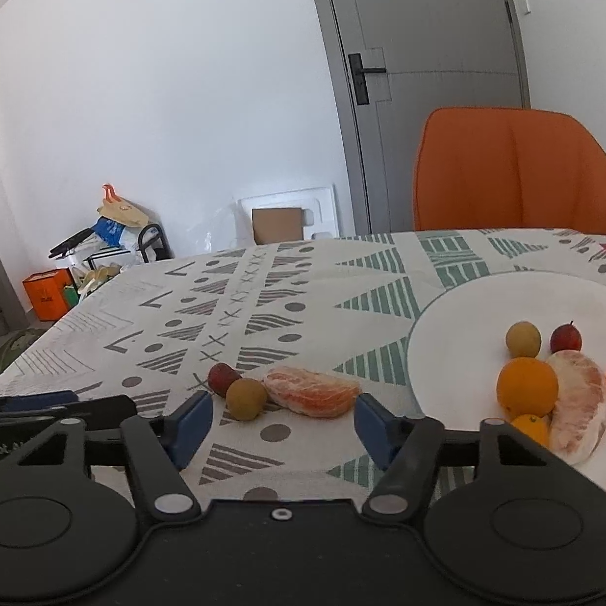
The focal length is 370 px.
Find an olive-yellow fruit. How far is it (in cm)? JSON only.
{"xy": [245, 397], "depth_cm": 22.1}
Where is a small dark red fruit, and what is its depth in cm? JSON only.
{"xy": [567, 338], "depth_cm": 18.9}
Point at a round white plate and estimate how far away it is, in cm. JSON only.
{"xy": [458, 353], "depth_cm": 21.1}
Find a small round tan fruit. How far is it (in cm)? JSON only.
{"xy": [523, 338], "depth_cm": 19.8}
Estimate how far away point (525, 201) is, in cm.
57.4
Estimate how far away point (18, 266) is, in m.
2.138
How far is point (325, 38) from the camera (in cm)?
120.4
